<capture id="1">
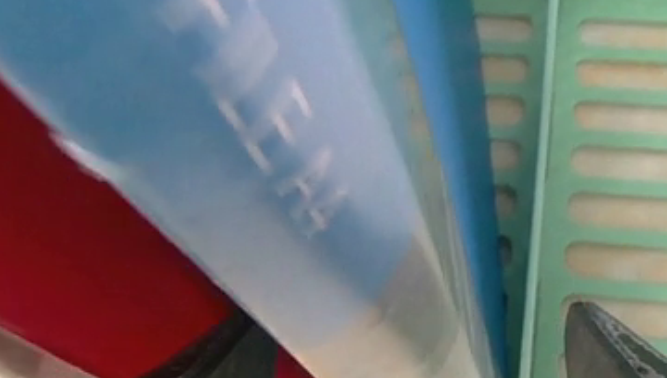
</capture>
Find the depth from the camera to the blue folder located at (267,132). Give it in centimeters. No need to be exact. 8 centimeters.
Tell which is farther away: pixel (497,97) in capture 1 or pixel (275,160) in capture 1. Pixel (497,97) in capture 1.
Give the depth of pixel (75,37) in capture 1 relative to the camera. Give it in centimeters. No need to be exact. 6 centimeters.
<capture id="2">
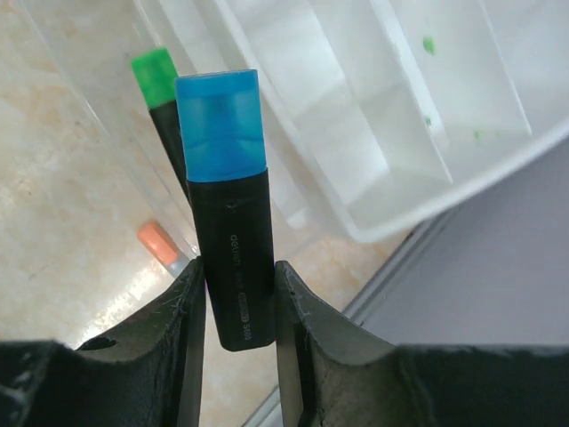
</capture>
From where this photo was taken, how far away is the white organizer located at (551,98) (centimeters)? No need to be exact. 23 centimeters.
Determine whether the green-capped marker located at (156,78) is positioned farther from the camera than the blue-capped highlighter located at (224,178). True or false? True.
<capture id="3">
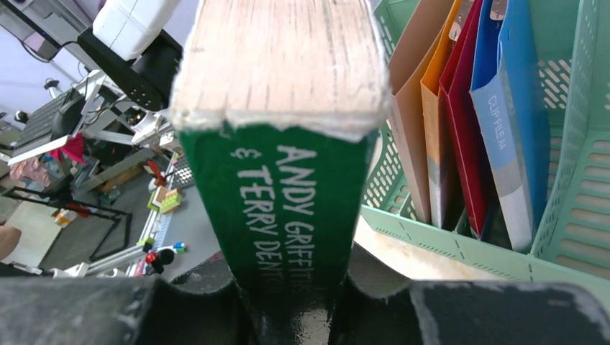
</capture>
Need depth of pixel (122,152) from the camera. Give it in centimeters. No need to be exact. 322 centimeters.
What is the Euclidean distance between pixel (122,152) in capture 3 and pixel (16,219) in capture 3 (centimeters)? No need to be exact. 128 centimeters.
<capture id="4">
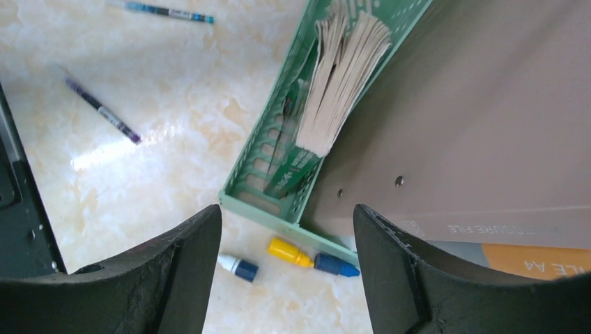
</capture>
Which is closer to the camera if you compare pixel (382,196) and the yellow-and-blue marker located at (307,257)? Pixel (382,196).
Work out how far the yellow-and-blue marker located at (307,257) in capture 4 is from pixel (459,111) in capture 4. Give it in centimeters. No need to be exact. 25 centimeters.
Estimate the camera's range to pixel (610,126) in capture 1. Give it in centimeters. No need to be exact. 35 centimeters.
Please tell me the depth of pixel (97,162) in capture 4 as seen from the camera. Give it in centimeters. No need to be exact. 36 centimeters.
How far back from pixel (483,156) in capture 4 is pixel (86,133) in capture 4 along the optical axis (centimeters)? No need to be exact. 21 centimeters.
